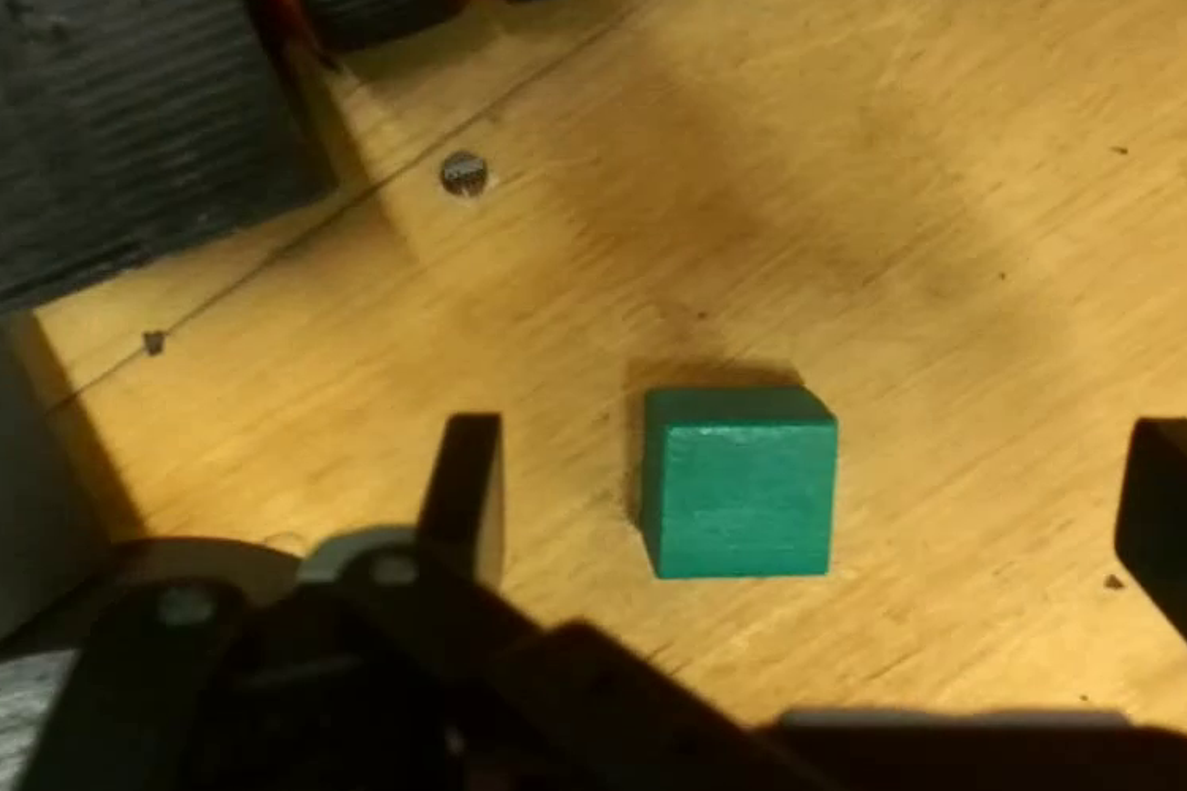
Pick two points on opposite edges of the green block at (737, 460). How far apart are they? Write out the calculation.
Real size ≈ 3.7 cm
Opposite edges: (737, 386), (737, 578)
Size in pixels = 578 - 386 = 192 px
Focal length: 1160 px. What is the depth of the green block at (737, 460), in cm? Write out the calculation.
Distance from the camera = focal length × real size / size in pixels = 1160 × 3.7 / 192 = 22.4 cm
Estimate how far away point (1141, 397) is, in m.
0.248
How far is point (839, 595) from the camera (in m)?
0.252
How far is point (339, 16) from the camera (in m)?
0.177
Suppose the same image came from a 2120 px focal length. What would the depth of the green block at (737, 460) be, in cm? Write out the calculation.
Distance from the camera = focal length × real size / size in pixels = 2120 × 3.7 / 192 = 40.9 cm
